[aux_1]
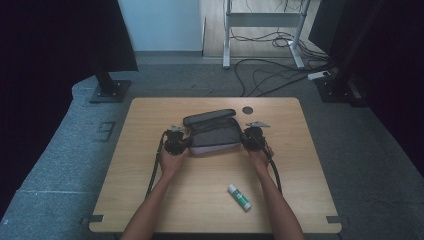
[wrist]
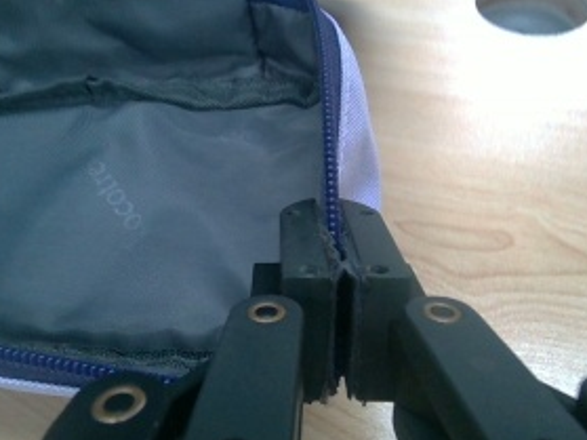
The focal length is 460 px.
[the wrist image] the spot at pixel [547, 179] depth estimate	0.157 m
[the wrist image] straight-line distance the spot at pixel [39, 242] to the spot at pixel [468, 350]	0.150 m
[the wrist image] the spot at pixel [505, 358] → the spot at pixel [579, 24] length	0.203 m
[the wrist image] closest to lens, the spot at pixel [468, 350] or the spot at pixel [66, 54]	the spot at pixel [468, 350]
